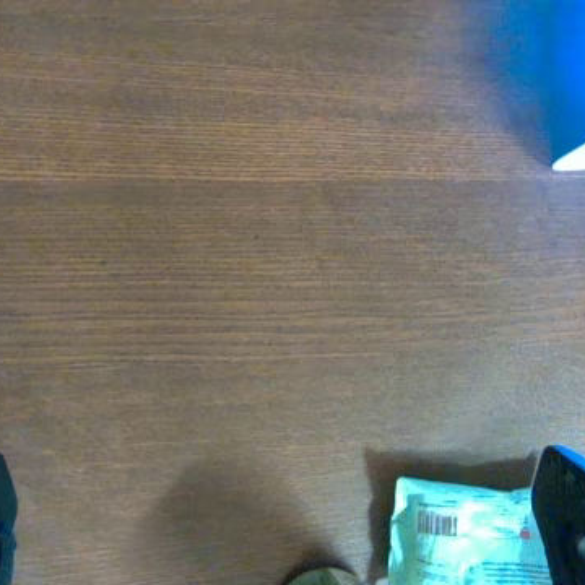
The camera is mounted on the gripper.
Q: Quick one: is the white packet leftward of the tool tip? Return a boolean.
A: False
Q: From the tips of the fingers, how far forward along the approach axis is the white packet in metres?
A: 0.141 m.
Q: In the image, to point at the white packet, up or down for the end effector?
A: Down.
